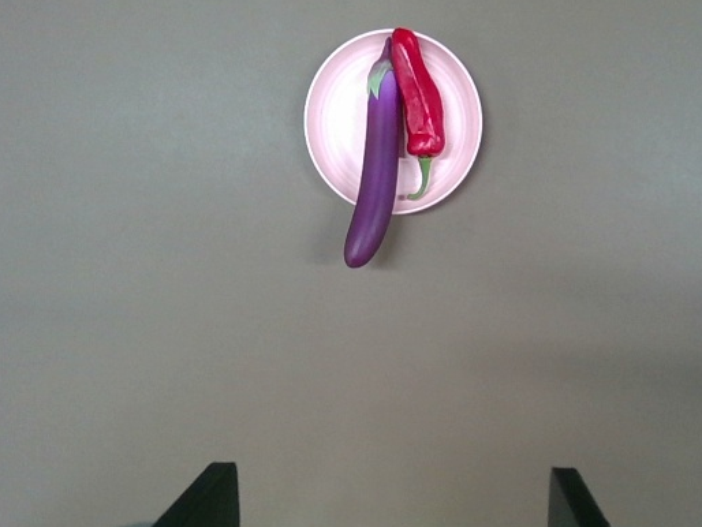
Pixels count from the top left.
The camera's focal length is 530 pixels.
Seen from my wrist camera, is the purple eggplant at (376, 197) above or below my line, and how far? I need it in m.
0.134 meters up.
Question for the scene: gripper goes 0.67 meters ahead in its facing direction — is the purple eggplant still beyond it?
Nope.
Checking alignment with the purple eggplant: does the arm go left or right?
Left.
